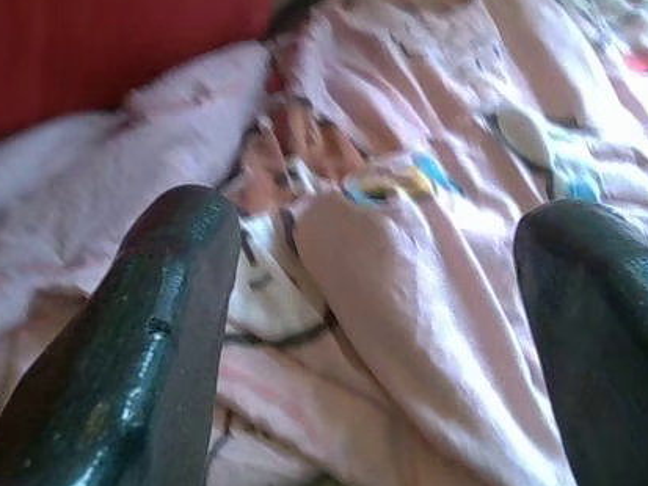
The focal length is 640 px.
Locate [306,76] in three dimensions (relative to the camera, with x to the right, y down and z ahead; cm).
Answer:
(-1.9, -17.6, 64.7)

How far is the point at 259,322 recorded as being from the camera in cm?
41.1

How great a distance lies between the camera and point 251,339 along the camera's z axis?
0.407 meters

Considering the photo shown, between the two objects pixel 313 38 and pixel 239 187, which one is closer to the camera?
pixel 239 187

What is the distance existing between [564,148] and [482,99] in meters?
0.174

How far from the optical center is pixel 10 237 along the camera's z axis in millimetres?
437

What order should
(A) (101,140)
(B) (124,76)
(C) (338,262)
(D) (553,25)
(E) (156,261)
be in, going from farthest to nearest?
1. (D) (553,25)
2. (B) (124,76)
3. (A) (101,140)
4. (C) (338,262)
5. (E) (156,261)

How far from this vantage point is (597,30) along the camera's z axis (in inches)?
32.98

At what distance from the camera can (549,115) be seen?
65.5cm

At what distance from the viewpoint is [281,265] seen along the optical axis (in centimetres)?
43.7

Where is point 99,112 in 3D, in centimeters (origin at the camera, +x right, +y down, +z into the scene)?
(-20.7, -12.1, 57.0)

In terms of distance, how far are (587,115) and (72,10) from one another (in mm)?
502

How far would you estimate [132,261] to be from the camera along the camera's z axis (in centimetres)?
7.7

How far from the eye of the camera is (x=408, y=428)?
1.245 feet

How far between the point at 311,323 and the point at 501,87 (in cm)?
40.1

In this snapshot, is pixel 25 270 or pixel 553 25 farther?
pixel 553 25

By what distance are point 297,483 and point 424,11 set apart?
0.665m

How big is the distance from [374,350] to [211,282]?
0.315 meters

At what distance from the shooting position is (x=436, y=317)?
1.267ft

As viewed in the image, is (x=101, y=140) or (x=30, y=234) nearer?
(x=30, y=234)

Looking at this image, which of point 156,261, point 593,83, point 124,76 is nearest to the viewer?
point 156,261

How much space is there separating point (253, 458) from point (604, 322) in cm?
32.9

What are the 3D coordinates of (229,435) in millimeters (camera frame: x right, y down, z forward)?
(-55, 111, 376)
